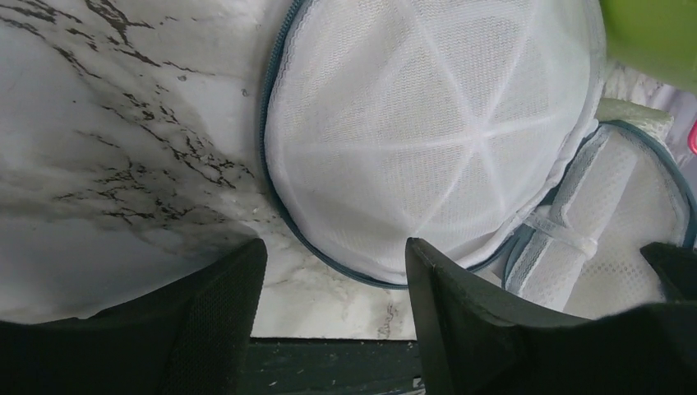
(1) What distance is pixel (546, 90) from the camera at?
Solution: Close to 15.0 centimeters.
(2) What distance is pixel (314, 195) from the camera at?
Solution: Close to 13.6 centimeters.
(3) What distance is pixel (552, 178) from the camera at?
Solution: Close to 18.2 centimeters.
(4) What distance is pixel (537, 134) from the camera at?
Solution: Close to 16.0 centimeters.
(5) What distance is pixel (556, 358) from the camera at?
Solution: Close to 4.8 centimeters.
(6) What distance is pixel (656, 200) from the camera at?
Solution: Close to 21.3 centimeters.
